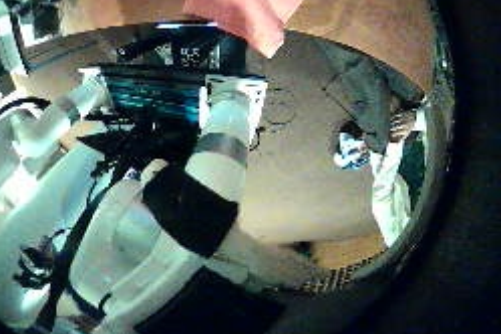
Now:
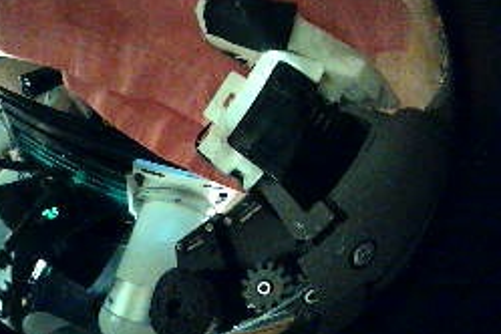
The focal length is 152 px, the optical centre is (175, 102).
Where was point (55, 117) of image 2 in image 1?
[147, 68]
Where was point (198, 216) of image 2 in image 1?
[245, 108]
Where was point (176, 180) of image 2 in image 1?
[231, 84]
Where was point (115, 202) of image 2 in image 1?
[189, 123]
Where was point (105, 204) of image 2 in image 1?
[181, 129]
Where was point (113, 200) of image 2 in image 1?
[188, 121]
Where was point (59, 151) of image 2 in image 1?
[153, 89]
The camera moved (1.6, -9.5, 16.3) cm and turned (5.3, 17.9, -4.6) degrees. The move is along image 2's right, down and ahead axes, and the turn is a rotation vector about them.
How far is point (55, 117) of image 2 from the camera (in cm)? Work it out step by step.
Same point in image 1: (147, 68)
Lens distortion: too large to triangulate
Depth: about 21.1 cm
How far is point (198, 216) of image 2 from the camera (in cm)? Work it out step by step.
Same point in image 1: (245, 108)
Lens distortion: too large to triangulate
Depth: about 16.3 cm
